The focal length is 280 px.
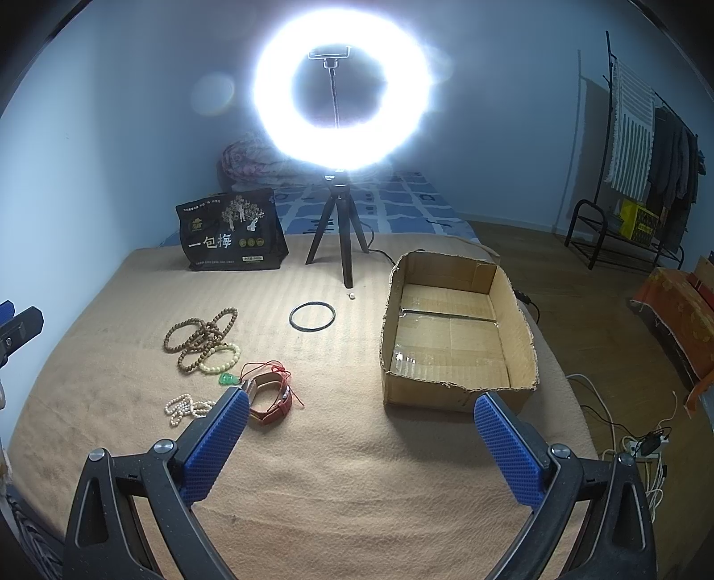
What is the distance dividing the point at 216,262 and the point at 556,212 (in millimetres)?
2207

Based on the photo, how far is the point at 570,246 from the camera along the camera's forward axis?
5.016 feet

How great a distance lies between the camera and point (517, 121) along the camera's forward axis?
1.254 metres

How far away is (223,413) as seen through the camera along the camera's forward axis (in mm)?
86

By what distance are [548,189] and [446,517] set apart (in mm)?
2139

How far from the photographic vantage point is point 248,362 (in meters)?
0.343

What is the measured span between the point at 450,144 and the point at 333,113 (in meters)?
1.446

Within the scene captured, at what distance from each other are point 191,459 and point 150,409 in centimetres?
31.7

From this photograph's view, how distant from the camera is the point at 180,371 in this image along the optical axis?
32.1 centimetres

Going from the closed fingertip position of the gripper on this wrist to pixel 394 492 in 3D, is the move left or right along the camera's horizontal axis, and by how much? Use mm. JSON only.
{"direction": "right", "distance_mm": 32}

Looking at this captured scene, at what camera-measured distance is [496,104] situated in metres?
1.216

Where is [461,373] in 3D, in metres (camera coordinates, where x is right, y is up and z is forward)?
(0.127, -0.078, 0.318)

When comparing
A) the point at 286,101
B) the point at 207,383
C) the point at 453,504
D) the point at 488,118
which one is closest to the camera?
the point at 453,504

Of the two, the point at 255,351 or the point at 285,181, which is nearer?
the point at 255,351

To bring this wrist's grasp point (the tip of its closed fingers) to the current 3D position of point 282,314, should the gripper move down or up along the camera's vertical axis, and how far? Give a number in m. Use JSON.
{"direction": "up", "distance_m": 0.029}

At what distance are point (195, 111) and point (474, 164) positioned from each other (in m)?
1.620

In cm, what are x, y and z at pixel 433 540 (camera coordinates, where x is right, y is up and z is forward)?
(6.7, -20.6, 17.5)

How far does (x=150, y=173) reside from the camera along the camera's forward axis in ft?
2.028

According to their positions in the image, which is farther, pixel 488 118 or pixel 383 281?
pixel 488 118

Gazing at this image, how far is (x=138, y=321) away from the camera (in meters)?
0.401

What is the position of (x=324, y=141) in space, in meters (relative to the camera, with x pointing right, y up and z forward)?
(-0.057, 0.273, 0.381)

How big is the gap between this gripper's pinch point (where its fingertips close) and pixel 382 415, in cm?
17.8

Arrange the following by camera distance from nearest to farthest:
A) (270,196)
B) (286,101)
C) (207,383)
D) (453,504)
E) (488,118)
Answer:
(453,504) → (207,383) → (286,101) → (270,196) → (488,118)

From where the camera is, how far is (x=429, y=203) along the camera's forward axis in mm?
964

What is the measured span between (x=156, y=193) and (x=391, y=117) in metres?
0.814

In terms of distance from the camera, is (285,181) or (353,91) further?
(285,181)

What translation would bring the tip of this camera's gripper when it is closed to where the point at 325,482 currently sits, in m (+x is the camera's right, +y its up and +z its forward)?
(-0.033, -0.129, 0.096)
